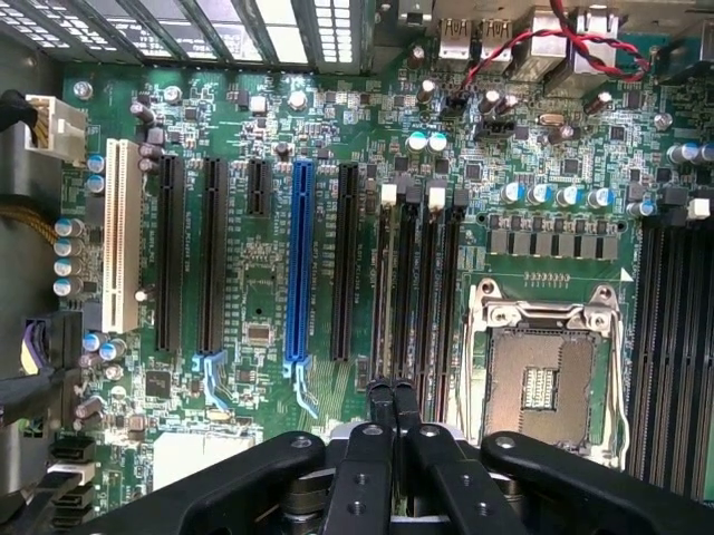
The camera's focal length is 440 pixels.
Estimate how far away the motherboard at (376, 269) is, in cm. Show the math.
True size: about 27.1 cm
Endpoints: (57, 290), (639, 253)
Size in pixels = sqrt((639 - 57)^2 + (290 - 253)^2) = 583 px
Distance from the camera = focal length * true size / size in pixels = 440 * 27.1 / 583 = 20.5 cm
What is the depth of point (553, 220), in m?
0.205
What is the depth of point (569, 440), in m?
0.208
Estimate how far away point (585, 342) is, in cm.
20.6
